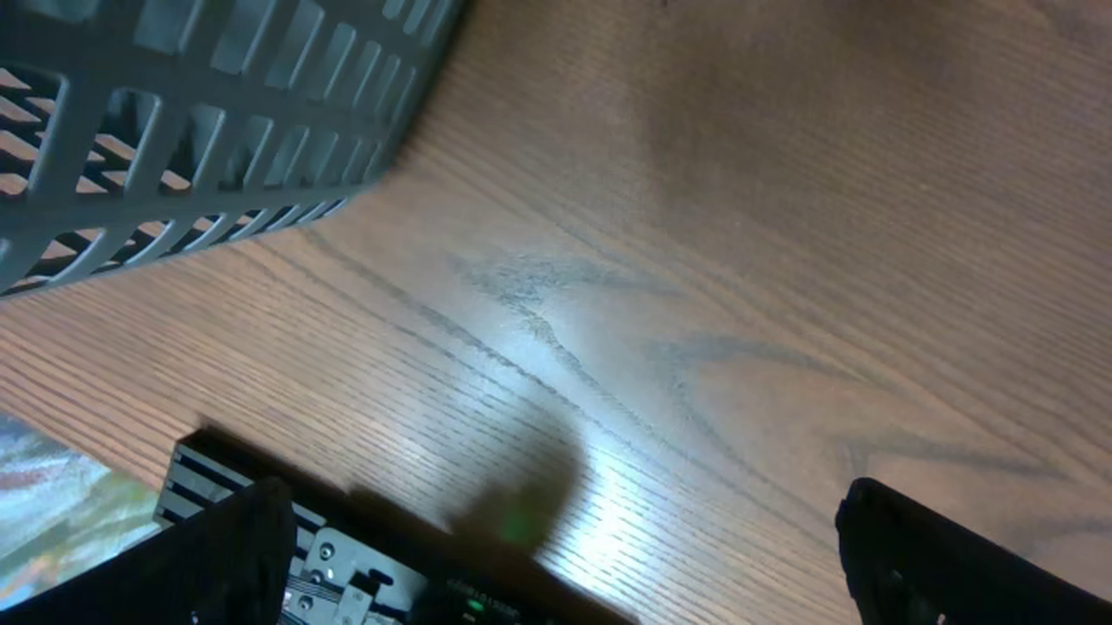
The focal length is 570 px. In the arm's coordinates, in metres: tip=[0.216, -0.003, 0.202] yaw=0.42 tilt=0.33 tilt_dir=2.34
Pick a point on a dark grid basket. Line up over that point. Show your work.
Dark grid basket: pixel (110, 205)
Where the gripper would land: (603, 316)
Gap right in the picture ~ -0.118 m
Gap up in the picture ~ 0.053 m
Picture right, in the arm's axes = (cos(yaw), sin(yaw)) = (cos(0.42), sin(0.42)) = (0.913, 0.408)
Picture up, in the arm's axes = (-sin(yaw), cos(yaw)) = (-0.408, 0.913)
Move = gap right * picture right + gap up * picture up = -0.118 * (0.913, 0.408) + 0.053 * (-0.408, 0.913) = (-0.129, 0.000) m
New position = tip + move = (0.216, -0.003) + (-0.129, 0.000) = (0.087, -0.003) m
Length of the move = sqrt((-0.129)**2 + 0.000**2) = 0.129 m
Lined up before moving (within 0.02 m)? 0.129 >= 0.02, so no
